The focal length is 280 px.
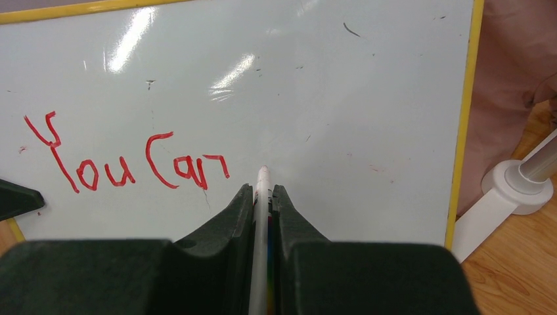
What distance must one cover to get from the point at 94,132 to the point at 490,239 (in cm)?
39.0

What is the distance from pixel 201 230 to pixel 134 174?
0.143 meters

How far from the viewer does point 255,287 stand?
0.100 m

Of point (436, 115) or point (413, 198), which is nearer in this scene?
point (436, 115)

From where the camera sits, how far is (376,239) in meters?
0.229

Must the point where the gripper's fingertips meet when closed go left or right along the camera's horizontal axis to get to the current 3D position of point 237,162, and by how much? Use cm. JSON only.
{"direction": "left", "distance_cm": 2.2}

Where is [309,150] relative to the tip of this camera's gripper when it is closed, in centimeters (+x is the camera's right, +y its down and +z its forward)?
(3.0, -2.3, 5.4)

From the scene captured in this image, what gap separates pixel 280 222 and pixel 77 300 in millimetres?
68

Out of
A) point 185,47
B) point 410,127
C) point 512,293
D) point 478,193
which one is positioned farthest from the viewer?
point 478,193

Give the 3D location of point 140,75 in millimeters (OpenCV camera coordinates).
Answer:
(-88, -53, 183)

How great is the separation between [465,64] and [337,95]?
86 millimetres

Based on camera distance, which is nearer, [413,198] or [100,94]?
[100,94]

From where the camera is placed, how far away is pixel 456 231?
293 mm

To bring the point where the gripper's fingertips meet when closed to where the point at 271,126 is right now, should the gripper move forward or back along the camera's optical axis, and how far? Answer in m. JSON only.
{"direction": "forward", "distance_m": 0.047}

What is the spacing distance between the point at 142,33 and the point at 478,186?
14.76 inches

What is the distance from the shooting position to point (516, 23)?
0.743ft

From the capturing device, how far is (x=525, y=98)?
1.093ft

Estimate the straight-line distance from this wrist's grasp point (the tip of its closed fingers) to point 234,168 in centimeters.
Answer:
6.3

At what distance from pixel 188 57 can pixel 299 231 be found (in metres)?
0.142

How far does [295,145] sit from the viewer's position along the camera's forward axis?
0.201 m

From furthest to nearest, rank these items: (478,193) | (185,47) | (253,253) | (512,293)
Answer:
(478,193) > (512,293) > (185,47) > (253,253)

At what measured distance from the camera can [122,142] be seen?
0.649 feet

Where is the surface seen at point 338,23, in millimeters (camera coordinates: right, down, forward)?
(39, -83, 175)

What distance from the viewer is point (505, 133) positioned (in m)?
0.357

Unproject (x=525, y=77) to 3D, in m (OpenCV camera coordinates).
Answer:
(0.258, -0.081, 0.289)

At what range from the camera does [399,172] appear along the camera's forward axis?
21.0cm

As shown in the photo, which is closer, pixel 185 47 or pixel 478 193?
pixel 185 47
